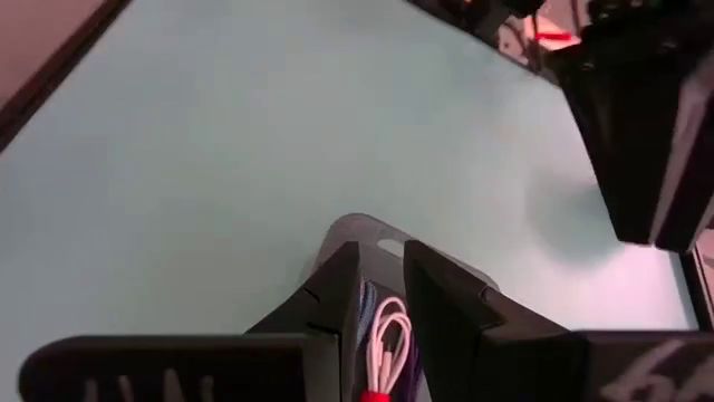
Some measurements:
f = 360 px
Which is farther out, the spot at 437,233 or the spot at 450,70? spot at 450,70
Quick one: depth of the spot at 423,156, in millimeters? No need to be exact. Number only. 369
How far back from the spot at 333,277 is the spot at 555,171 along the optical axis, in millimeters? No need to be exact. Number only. 360
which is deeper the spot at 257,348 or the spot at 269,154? spot at 269,154
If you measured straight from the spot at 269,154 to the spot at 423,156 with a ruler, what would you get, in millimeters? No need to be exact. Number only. 155
